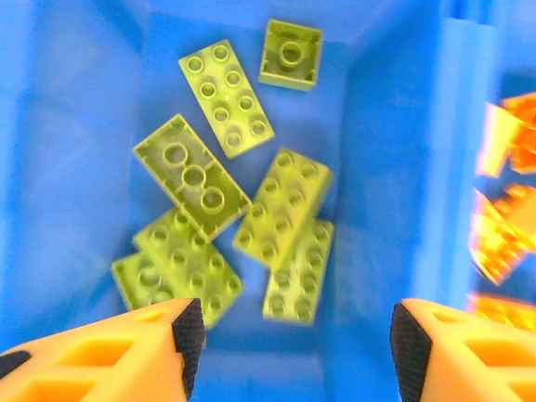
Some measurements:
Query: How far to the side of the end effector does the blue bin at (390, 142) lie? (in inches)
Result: 1.6 inches to the right.
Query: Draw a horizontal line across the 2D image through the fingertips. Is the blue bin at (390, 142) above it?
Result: Yes.
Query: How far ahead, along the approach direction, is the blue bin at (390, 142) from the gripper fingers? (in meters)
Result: 0.083 meters.
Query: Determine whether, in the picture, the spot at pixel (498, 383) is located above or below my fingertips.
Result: Below.
